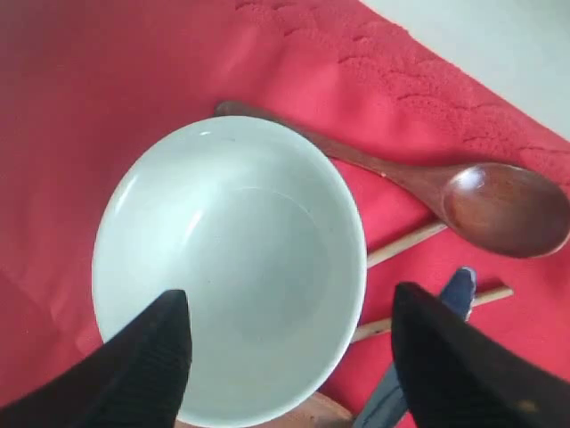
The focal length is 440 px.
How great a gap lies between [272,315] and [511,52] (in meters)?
0.171

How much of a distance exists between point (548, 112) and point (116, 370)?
20.7 cm

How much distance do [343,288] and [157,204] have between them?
10.3 centimetres

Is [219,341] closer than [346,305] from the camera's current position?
No

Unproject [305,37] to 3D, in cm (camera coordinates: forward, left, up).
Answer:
(23.5, -1.2, 8.5)

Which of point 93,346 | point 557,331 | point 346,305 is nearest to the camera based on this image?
point 346,305

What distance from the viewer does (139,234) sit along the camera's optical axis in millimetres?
218

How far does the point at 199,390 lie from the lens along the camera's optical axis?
0.617ft

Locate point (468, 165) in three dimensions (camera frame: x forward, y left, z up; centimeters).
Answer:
(19.9, -8.3, 1.4)

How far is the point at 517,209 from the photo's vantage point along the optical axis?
19.0cm

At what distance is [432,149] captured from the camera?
0.688ft

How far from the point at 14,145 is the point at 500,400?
1.029 feet

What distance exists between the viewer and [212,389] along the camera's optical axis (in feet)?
0.618

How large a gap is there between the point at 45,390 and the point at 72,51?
26.2cm

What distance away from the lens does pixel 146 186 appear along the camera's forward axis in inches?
8.42

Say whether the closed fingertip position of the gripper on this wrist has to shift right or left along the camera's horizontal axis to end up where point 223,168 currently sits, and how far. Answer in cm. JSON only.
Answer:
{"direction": "left", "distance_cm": 3.2}

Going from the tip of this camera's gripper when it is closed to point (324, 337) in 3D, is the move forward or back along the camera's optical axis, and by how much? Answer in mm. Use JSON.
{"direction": "forward", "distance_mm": 58}

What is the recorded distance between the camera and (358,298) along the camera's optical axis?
16.2 cm

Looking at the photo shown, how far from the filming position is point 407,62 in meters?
0.215

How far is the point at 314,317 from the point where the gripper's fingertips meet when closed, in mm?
83

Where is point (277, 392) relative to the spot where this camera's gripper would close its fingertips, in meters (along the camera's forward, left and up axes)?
(0.052, 0.004, -0.042)

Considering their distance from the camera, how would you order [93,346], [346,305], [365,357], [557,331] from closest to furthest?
1. [346,305]
2. [557,331]
3. [365,357]
4. [93,346]

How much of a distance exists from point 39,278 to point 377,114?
22.7cm

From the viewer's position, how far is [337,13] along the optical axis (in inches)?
9.15

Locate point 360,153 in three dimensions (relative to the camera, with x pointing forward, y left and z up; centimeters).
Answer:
(21.8, -3.8, 2.1)

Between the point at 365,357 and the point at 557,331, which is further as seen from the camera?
the point at 365,357
